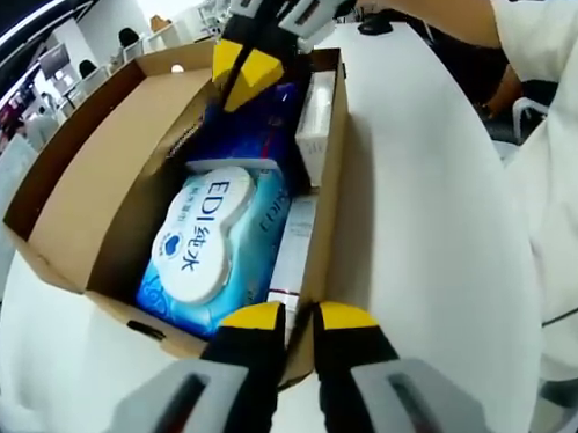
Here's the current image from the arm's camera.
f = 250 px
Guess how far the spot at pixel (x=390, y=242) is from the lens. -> About 20 cm.
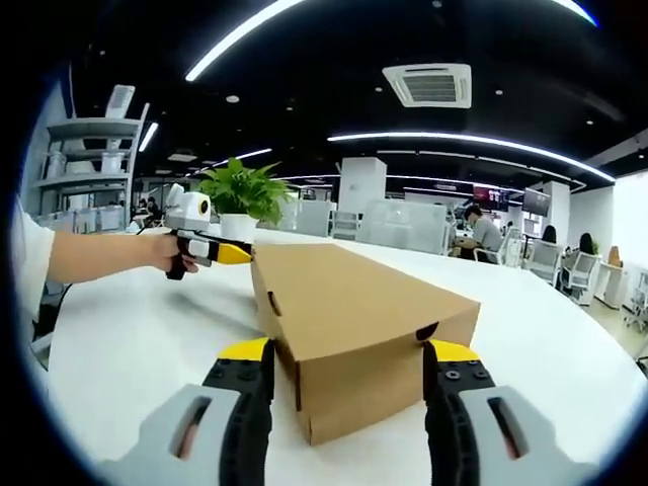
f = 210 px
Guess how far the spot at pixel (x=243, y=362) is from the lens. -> About 8 cm.
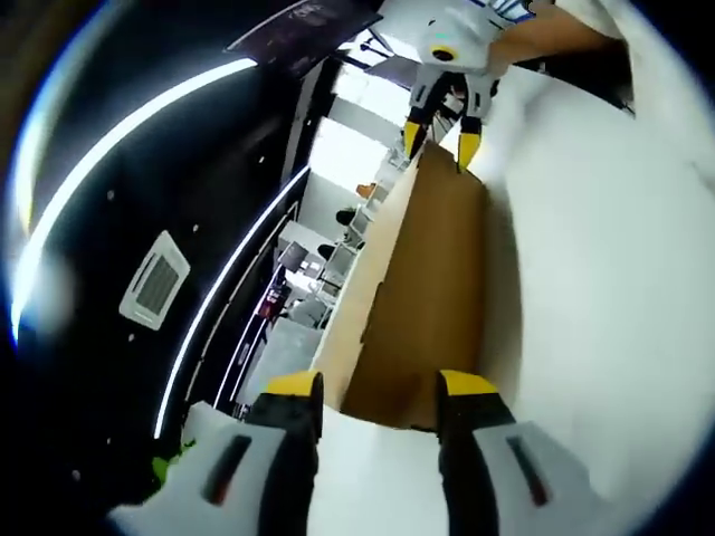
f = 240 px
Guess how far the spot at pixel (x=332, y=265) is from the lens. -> About 323 cm.
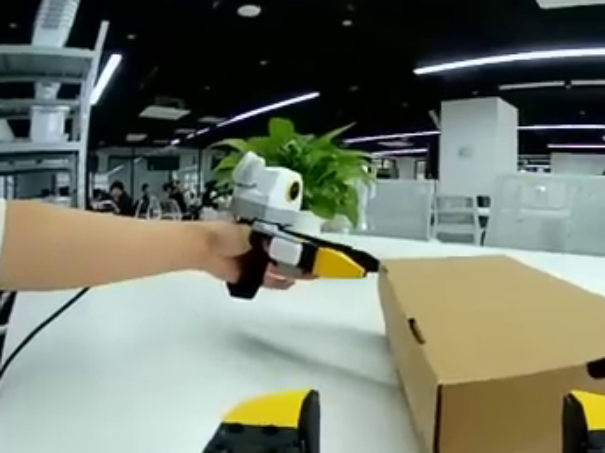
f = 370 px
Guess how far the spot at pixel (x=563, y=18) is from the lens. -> About 235 cm.
